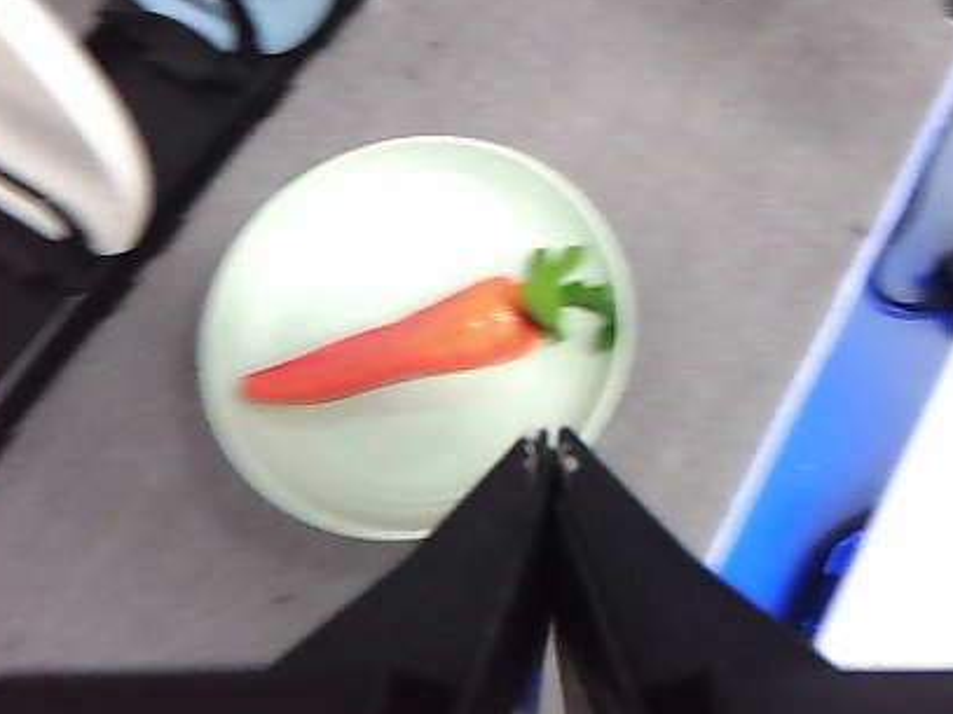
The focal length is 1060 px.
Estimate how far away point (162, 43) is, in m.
0.585
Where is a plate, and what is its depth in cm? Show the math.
Pixel: (399, 223)
Edges: (216, 436), (602, 221)
Size in the image = √((602 − 216)² + (436 − 221)²) = 442 px
Physical size ≈ 20.5 cm
Depth = focal length × physical size ÷ size in the image = 1060 × 20.5 ÷ 442 = 49.2 cm
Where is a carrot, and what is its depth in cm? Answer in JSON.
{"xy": [492, 319], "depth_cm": 47.7}
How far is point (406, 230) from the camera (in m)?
0.531
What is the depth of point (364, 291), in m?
0.521
